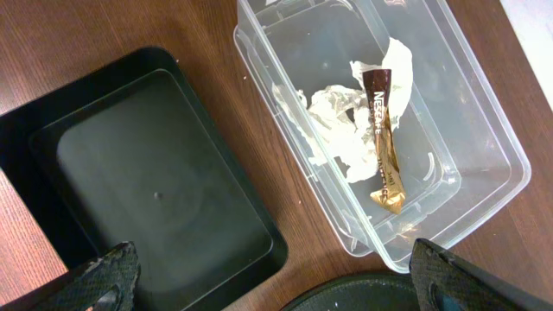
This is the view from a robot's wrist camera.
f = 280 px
For a narrow frame that holds only half the photo, right or left, which half should go in so the brown snack wrapper is excluded?
=> Left.
After giving the photo a quarter turn to the left, is the gripper above or below the brown snack wrapper?
=> Below.
